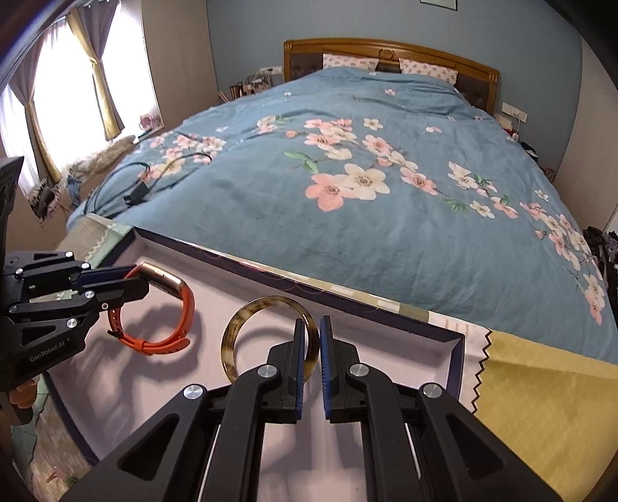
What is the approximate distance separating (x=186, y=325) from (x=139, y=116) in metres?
2.607

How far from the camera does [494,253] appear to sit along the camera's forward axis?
0.293 m

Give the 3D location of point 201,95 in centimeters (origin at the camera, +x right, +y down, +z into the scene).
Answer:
(-117.6, -185.0, 185.3)

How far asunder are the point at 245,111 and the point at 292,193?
0.794m

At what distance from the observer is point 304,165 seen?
38.6 cm

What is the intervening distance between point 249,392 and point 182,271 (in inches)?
6.29

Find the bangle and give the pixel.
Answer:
(247, 332)

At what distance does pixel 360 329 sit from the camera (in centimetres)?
14.5

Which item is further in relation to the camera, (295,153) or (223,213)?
(295,153)

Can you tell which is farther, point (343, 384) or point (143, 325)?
point (143, 325)

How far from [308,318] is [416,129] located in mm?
813

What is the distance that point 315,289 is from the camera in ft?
0.470

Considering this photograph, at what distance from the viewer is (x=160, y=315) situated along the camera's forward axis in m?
0.164

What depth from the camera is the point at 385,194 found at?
1.194 ft

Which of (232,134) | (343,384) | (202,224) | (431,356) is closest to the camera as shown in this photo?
(343,384)

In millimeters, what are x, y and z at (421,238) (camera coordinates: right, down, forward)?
(155, -41, 302)

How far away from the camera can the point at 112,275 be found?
12.4 cm

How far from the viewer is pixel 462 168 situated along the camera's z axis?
1.694 ft
